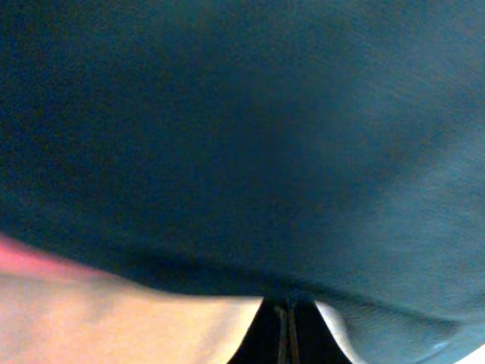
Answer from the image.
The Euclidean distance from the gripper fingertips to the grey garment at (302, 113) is 54 mm.
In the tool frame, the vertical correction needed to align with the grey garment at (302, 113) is 54 mm up.
